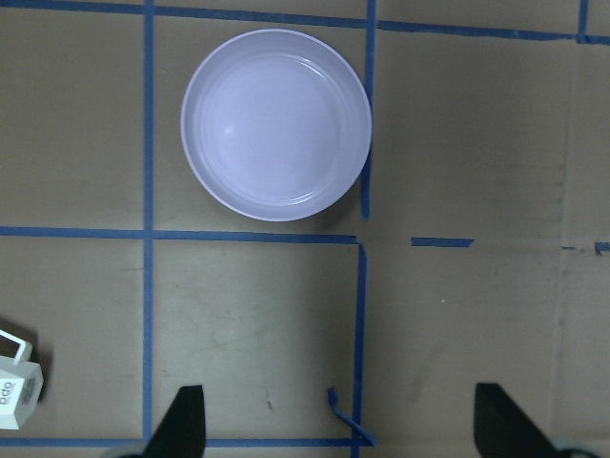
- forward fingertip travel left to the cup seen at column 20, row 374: 28 centimetres.
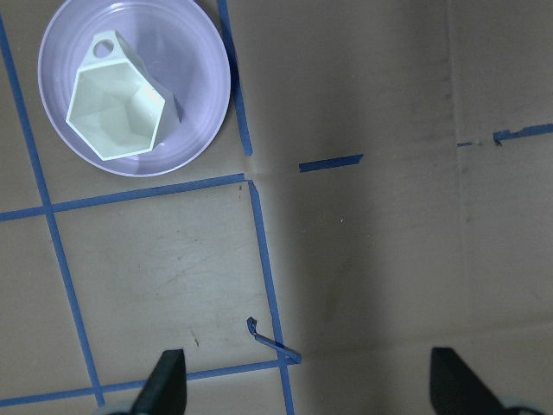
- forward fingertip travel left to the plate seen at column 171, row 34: 29 centimetres.
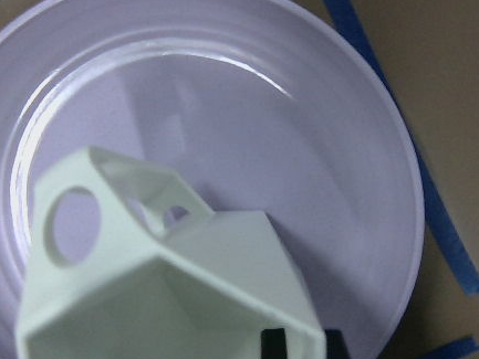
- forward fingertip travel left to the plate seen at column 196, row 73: 6 centimetres.
